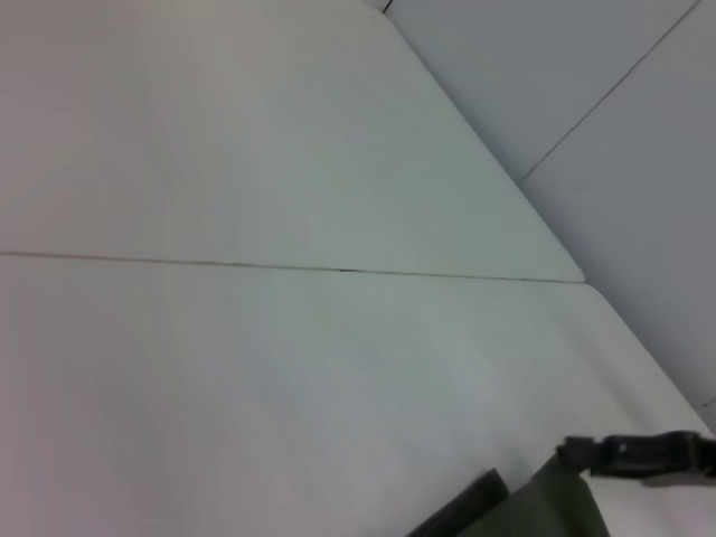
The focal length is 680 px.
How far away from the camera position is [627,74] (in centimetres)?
87.7

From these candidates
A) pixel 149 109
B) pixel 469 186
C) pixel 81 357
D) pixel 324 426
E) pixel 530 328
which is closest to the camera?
pixel 81 357

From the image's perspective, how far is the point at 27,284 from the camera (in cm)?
35.3

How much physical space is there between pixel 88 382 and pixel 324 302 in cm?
19.9

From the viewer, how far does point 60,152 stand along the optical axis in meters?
0.434

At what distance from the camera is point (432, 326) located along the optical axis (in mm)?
567

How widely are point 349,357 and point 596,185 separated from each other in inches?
22.37

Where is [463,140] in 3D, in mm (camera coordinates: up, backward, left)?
(184, -948, -157)

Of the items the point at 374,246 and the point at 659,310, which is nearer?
the point at 374,246

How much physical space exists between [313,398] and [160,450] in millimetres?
113

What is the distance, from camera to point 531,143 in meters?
0.962

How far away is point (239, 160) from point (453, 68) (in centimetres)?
58.3

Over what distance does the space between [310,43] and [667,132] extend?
451 millimetres

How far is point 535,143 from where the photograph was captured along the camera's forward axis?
3.149 feet

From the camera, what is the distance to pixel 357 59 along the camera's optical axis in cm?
89.5

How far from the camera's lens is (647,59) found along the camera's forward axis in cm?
86.0

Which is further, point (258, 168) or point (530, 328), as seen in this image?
point (530, 328)

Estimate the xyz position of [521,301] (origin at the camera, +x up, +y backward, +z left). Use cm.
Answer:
(-3.0, -71.2, -17.9)

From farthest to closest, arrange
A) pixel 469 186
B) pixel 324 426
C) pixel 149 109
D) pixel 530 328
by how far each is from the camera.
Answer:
pixel 469 186 > pixel 530 328 > pixel 149 109 > pixel 324 426

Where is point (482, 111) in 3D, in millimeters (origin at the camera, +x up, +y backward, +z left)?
(239, -1010, -195)

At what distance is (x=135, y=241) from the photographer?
42.2 cm

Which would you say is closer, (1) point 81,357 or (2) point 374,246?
(1) point 81,357

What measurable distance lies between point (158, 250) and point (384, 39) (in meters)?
0.710
